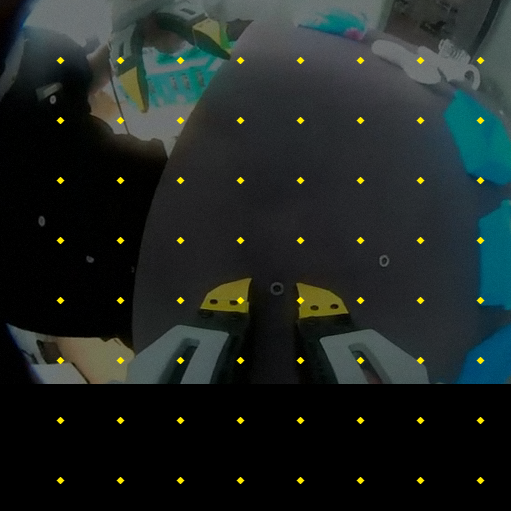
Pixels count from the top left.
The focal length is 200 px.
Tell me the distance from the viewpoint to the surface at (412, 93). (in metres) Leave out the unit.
0.193

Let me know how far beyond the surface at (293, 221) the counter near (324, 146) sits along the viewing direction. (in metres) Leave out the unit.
0.023

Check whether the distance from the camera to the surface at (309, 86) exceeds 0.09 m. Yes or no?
Yes.

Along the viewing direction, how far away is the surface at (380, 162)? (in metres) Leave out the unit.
0.154

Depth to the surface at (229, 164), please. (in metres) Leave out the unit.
0.165

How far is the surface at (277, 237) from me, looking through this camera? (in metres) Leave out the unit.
0.138

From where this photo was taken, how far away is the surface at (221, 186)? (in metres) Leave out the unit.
0.158

